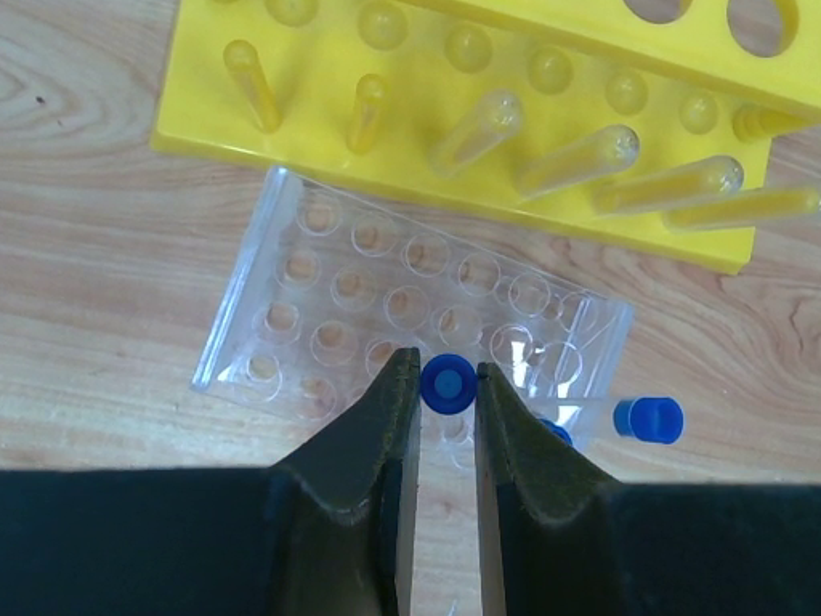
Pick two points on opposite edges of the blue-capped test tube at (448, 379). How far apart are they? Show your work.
Physical span ≈ 1.3 cm
Edges: (448, 355), (448, 414)
Apparent span = 414 - 355 = 59 px
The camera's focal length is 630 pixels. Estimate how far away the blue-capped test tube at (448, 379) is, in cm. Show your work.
Depth = focal length · physical span / apparent span = 630 · 1.3 / 59 = 13.9 cm
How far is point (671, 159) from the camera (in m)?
0.244
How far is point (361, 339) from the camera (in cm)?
23.7
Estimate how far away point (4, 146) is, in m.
0.210
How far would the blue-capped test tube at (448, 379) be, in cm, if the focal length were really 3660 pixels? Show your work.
Depth = focal length · physical span / apparent span = 3660 · 1.3 / 59 = 80.6 cm
